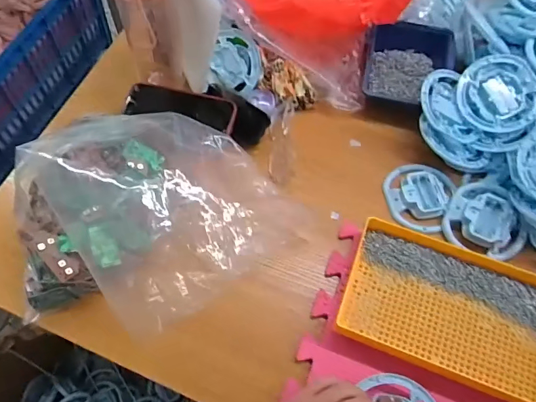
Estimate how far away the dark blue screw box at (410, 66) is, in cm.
66.6
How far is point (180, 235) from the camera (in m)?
0.494
